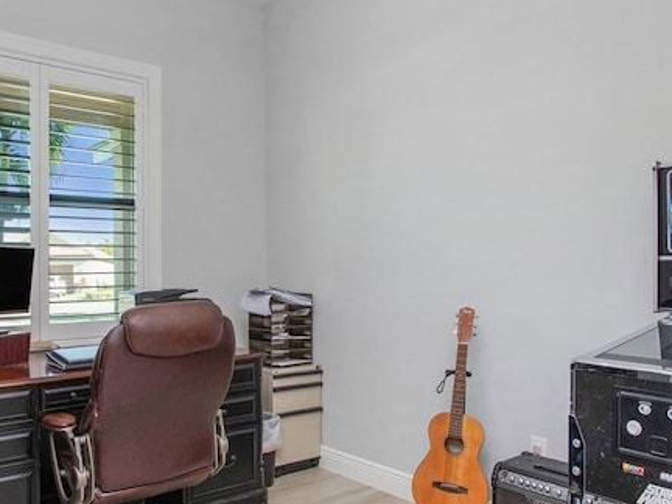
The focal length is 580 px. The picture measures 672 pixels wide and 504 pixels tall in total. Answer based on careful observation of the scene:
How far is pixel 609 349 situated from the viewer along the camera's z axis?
5.42ft

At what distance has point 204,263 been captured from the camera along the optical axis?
12.0 ft

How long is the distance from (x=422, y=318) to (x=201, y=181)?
1.67 metres

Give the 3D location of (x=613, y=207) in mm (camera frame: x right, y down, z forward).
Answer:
(1065, -168, 2323)

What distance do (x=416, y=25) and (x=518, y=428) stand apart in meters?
2.04

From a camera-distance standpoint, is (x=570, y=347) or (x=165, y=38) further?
(x=165, y=38)

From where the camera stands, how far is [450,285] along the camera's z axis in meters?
2.88

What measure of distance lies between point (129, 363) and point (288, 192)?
2062 mm

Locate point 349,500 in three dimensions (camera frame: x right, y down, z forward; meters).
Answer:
(0.07, 1.31, 3.02)

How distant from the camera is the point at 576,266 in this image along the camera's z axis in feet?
7.98

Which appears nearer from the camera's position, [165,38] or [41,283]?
[41,283]

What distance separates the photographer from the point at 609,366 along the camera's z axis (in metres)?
1.51

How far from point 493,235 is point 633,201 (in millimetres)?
611

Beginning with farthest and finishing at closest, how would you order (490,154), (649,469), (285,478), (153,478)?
(285,478) > (490,154) > (153,478) > (649,469)

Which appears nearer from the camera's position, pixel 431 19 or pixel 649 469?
pixel 649 469

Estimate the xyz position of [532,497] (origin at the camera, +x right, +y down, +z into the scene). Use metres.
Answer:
(0.73, 0.92, 2.18)

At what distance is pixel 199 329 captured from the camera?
2117 millimetres

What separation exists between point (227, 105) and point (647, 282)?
270 cm

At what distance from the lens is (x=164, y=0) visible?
11.6 ft

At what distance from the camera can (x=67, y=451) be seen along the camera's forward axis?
2073mm

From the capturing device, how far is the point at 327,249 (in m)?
3.55

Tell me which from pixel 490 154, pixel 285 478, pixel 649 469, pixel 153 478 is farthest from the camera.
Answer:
pixel 285 478

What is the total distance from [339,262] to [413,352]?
73cm
